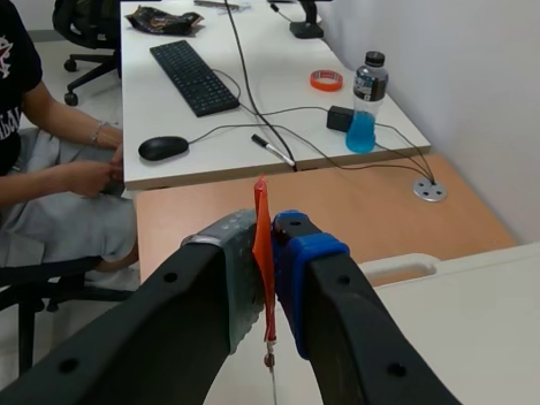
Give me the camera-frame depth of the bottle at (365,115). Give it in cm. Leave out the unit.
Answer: 97.6
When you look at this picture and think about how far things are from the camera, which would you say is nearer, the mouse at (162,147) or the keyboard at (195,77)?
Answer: mouse
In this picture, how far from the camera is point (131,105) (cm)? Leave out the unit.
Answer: 113.0
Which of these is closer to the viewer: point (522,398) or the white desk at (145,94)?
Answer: point (522,398)
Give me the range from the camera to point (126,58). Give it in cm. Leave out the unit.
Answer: 132.0
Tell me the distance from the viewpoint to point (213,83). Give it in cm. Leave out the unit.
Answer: 119.1
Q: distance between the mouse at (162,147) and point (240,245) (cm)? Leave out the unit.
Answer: 89.5
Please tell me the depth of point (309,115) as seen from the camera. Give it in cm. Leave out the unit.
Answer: 111.6
